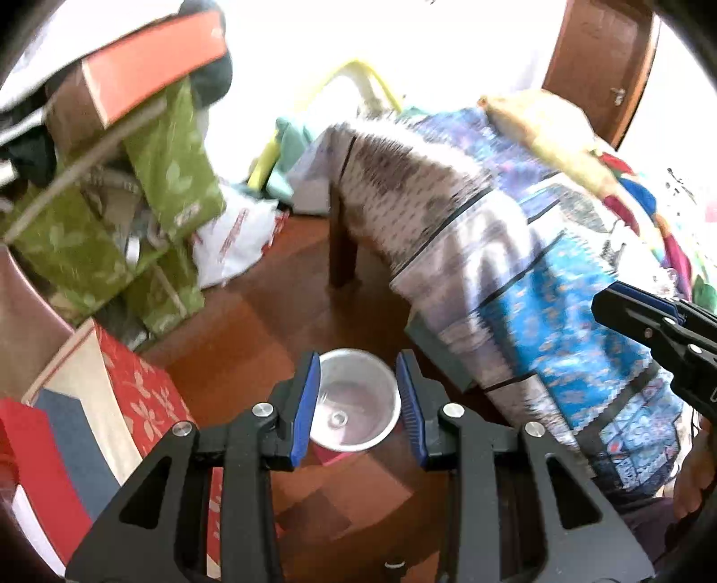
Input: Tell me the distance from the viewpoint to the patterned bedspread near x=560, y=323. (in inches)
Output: approximately 11.1 in
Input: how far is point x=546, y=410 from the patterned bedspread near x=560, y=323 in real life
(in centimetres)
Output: approximately 12.4 cm
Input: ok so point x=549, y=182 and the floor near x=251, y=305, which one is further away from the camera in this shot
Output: the floor near x=251, y=305
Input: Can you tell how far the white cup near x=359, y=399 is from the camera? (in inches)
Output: approximately 23.5 in
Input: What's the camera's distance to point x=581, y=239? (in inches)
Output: approximately 13.0 in
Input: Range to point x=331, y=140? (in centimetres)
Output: approximately 41.5 cm
